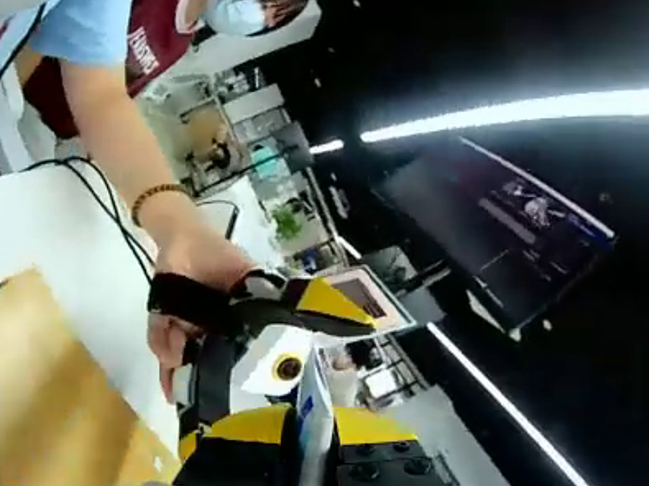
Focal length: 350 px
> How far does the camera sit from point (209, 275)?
0.25 meters
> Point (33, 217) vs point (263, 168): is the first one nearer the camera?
yes
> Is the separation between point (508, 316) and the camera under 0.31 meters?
no
